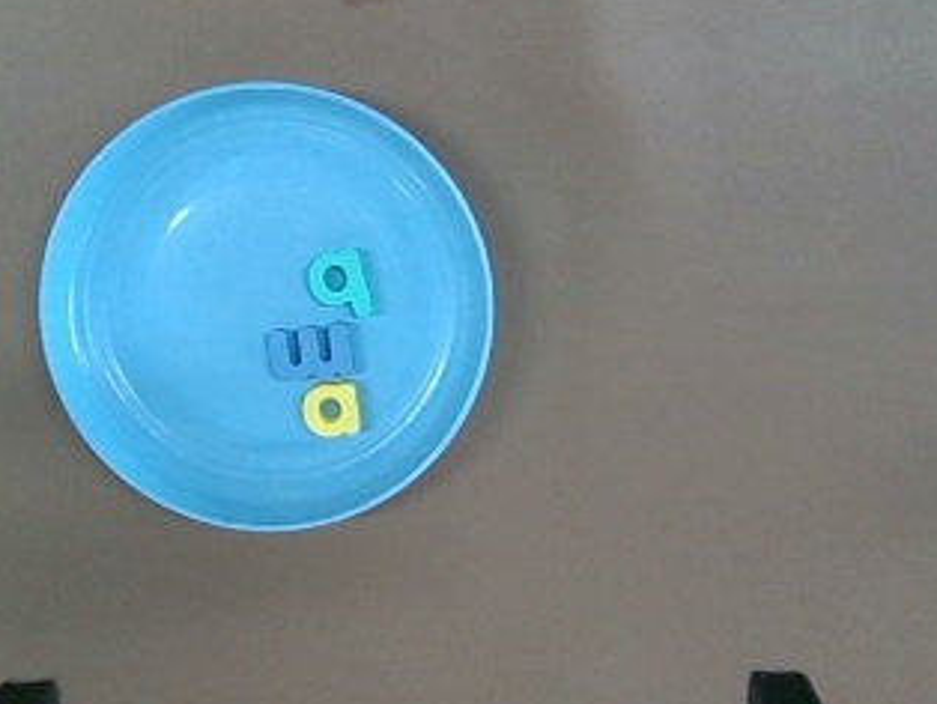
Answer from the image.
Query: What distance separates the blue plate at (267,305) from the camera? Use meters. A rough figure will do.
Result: approximately 0.53 meters
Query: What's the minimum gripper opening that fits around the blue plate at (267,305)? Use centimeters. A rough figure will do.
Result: approximately 20 centimeters
